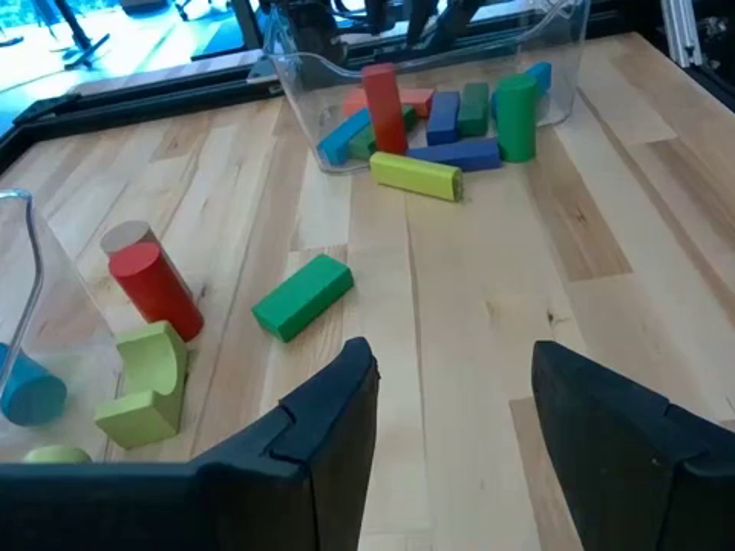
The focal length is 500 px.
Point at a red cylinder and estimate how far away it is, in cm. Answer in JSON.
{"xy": [140, 268], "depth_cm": 27.6}
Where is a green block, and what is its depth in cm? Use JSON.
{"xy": [300, 299], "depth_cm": 30.2}
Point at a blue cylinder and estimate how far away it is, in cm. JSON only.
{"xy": [31, 403], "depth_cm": 26.8}
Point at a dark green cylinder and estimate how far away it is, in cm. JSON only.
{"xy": [518, 89], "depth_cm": 35.9}
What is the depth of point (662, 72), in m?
0.47
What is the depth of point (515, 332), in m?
0.28
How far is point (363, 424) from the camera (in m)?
0.09
